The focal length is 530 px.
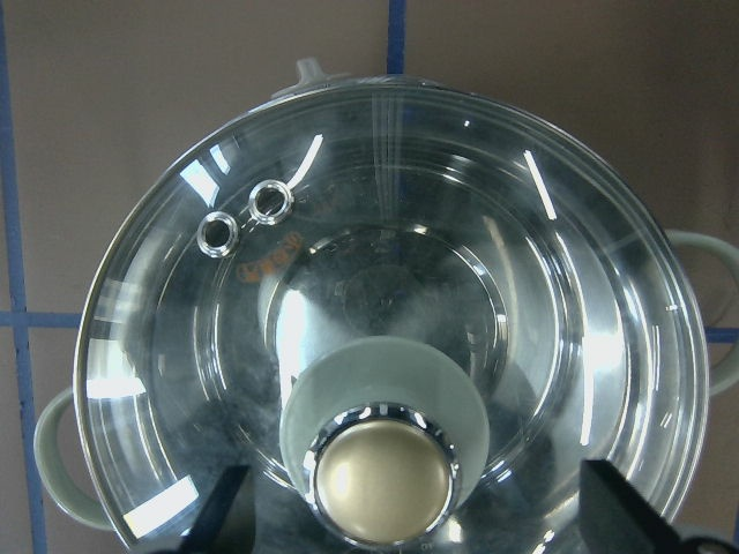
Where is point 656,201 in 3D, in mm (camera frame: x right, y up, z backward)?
(170, 44, -324)

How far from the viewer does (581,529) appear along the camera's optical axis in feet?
0.475

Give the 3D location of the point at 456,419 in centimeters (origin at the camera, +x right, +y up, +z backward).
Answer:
(2.5, -4.6, -16.6)

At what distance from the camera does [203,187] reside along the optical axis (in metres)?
0.212

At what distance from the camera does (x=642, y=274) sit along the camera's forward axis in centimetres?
20.2

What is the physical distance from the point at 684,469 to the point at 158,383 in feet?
0.711

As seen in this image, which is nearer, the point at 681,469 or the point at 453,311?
the point at 681,469

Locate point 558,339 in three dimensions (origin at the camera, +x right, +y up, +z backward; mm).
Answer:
(87, -32, -256)

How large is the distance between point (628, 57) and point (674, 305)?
7.23 inches

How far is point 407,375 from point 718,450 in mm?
294

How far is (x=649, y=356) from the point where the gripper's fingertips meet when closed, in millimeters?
113

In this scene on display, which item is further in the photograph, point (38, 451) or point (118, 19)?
point (118, 19)

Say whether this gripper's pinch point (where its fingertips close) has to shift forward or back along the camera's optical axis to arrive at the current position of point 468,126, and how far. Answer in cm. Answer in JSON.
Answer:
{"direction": "forward", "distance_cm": 4.3}

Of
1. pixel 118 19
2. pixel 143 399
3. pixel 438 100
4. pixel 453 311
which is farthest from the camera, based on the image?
pixel 118 19

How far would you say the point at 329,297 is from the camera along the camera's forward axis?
0.292 metres

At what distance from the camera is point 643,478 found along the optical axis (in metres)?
0.215

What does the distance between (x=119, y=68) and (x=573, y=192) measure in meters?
0.275

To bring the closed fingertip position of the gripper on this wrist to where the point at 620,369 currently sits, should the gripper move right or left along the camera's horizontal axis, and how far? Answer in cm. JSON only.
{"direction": "right", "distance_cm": 9.1}

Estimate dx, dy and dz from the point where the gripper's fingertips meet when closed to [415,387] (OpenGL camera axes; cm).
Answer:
(0.1, 2.5, -0.3)

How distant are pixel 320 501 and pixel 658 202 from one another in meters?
0.278

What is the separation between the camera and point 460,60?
12.42 inches

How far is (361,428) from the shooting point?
0.482ft

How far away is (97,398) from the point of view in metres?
0.211

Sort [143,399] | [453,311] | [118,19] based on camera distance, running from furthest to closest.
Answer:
[118,19] → [453,311] → [143,399]

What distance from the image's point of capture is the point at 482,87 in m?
0.318

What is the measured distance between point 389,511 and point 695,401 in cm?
13.0
